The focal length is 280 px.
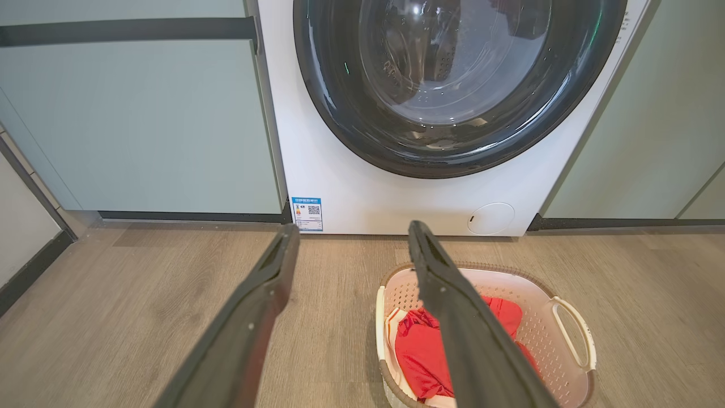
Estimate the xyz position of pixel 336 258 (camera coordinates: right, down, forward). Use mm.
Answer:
(-60, 157, 693)

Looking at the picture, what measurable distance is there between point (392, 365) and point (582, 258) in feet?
1.987

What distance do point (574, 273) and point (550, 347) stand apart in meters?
0.349

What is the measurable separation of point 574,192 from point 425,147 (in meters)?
0.419

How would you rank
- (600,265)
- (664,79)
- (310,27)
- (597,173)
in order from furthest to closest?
(600,265) > (597,173) > (664,79) > (310,27)

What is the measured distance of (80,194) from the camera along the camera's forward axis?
0.648m

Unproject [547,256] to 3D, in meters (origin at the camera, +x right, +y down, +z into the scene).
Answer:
(0.492, 0.159, 0.720)

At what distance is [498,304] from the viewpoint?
0.508m

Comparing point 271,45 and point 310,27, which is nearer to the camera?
point 310,27

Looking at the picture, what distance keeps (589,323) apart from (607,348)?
0.181ft

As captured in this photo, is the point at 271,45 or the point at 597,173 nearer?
the point at 271,45

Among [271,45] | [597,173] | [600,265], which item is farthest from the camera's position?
[600,265]

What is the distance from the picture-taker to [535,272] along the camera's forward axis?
675mm

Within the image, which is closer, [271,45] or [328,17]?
[328,17]

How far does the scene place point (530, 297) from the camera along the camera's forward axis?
47.9 cm

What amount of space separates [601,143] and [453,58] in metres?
0.388

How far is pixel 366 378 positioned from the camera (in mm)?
480

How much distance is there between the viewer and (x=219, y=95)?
1.635ft

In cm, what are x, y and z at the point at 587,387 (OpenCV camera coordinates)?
(29.9, 25.3, 34.8)

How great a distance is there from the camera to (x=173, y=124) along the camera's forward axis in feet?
1.751

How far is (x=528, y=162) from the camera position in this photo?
1.909 ft

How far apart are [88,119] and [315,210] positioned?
48.8 centimetres

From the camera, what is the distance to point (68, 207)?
2.211 ft
